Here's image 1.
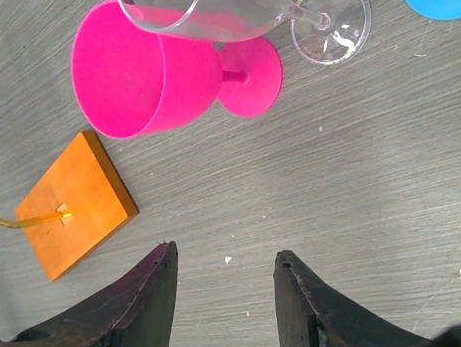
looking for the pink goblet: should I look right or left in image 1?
left
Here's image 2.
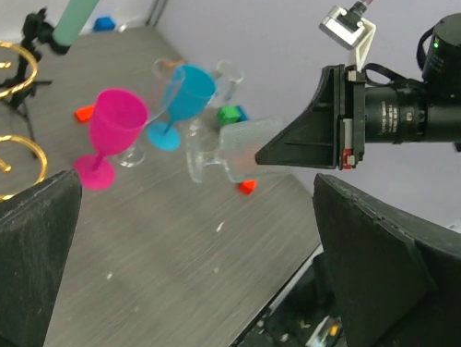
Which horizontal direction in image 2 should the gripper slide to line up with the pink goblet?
left
